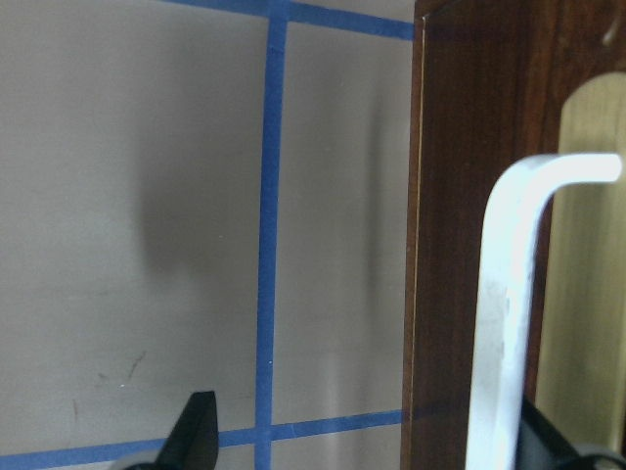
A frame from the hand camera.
From the gripper's perspective, how far above or below its aim is the white bent bar handle? I need it in millimetres. No need to be exact. Format: JSON Use signs: + is up. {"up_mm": 73}
How far do the fingertips need to slide left or right to match up with the white bent bar handle? I need it in millimetres. No need to be exact. Format: JSON Use signs: + is left. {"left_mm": -46}
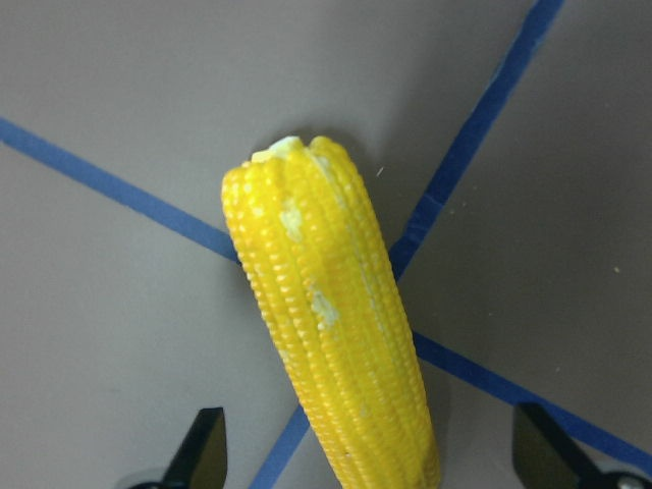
From the gripper's perspective, how far above or below its aim is the corn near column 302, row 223? I need it in millimetres. No need to be exact. Format: JSON Positive means up. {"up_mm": 66}
How far do the fingertips need to slide left or right to match up with the corn? I need it in millimetres. No need to be exact. Format: JSON Positive means left. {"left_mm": 21}
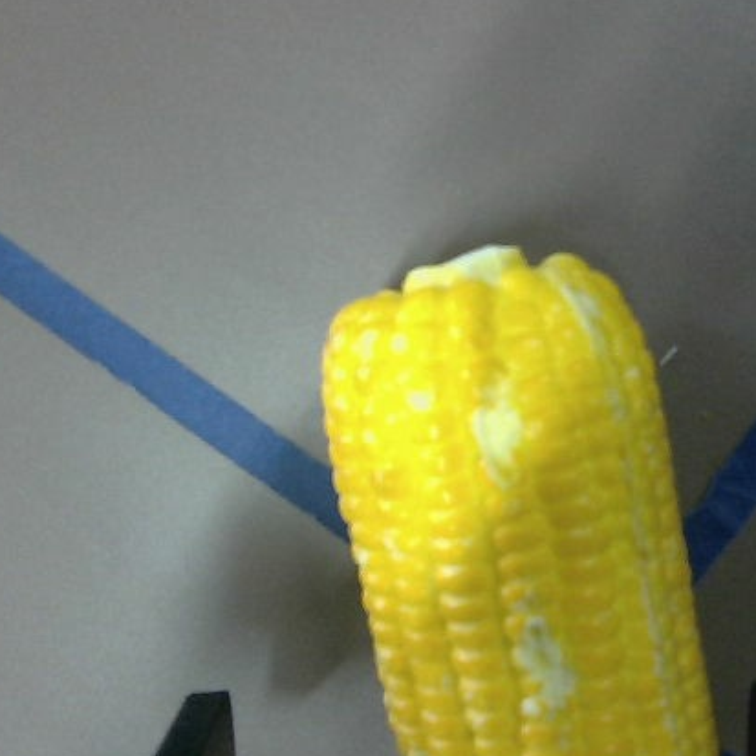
From the gripper's perspective, how far above or below its aim is the corn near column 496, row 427? I need it in millimetres. No need to be exact. Format: JSON Use signs: + is up. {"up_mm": 60}
